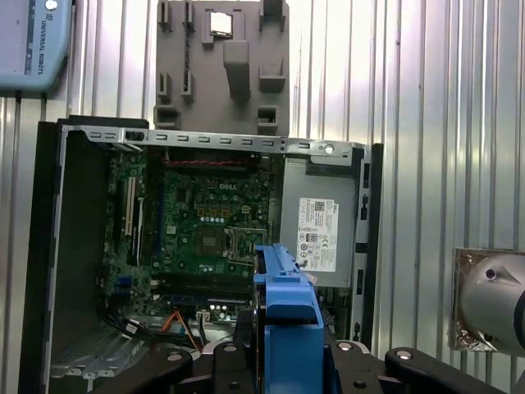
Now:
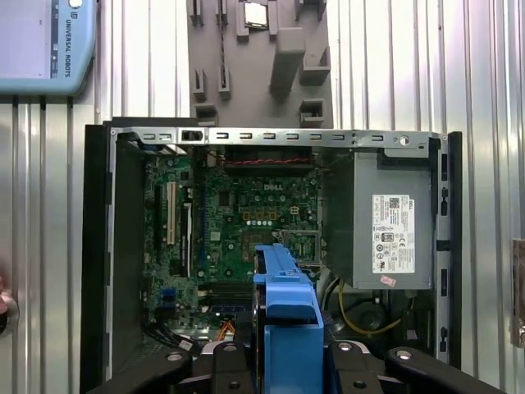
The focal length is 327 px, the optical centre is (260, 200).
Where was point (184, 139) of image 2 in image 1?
[126, 138]
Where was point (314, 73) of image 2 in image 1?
[273, 81]
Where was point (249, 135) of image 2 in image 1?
[186, 138]
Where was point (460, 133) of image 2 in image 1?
[382, 145]
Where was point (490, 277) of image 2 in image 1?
[432, 282]
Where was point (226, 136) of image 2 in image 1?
[165, 138]
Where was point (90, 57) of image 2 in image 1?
[63, 56]
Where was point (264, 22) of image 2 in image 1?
[229, 31]
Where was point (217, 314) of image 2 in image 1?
[168, 303]
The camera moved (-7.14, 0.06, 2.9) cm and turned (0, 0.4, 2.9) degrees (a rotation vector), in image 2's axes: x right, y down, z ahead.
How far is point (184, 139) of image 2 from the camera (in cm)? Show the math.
Same point in image 1: (126, 138)
Lens distortion: small
Corrected for the turn = (126, 138) rotated by (0, -0.4, -2.9) degrees = (120, 145)
Parallax in x = 120 - 184 = -64 px
Pixels from centre = 120 - 260 = -140 px
Depth = (focal length · move right - pixels from centre · move ahead) / parallax = (327 · (-7.14) - (-140) · 2.9) / (-64) = (-2334.78 - (-406)) / (-64) = -1928.78 / (-64) = 30.1 cm
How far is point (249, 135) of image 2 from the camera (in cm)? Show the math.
Same point in image 1: (186, 138)
Lens distortion: small
Corrected for the turn = (186, 138) rotated by (0, -0.4, -2.9) degrees = (181, 142)
Parallax in x = 181 - 249 = -68 px
Pixels from centre = 181 - 260 = -79 px
Depth = (focal length · move right - pixels from centre · move ahead) / parallax = (327 · (-7.14) - (-79) · 2.9) / (-68) = (-2334.78 - (-229.1)) / (-68) = -2105.68 / (-68) = 31.0 cm
